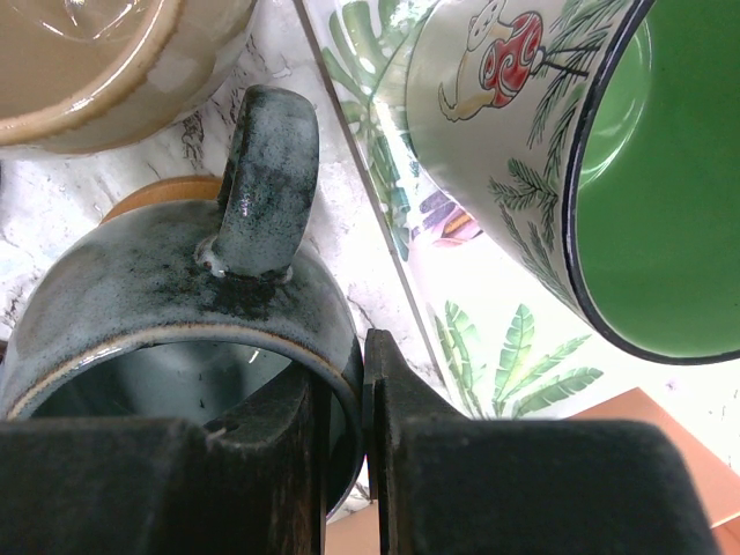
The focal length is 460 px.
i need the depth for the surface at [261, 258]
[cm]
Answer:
9.5cm
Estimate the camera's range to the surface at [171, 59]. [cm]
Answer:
8.2cm
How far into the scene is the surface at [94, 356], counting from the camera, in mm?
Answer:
83mm
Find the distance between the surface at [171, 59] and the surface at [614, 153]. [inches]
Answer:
6.7in
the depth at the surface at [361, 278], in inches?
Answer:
8.3in
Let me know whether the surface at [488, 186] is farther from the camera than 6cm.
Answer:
Yes
